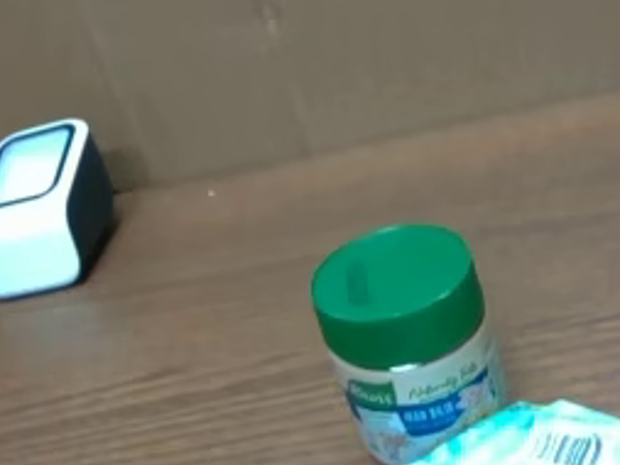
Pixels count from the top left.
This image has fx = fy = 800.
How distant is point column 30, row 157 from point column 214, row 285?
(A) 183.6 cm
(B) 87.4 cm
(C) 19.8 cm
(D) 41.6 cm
C
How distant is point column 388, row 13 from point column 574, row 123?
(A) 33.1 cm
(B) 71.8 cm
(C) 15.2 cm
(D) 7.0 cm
C
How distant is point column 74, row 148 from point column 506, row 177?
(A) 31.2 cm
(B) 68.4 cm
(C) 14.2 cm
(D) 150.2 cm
A
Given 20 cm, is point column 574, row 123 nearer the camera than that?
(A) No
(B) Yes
A
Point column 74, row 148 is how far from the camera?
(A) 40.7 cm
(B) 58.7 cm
B
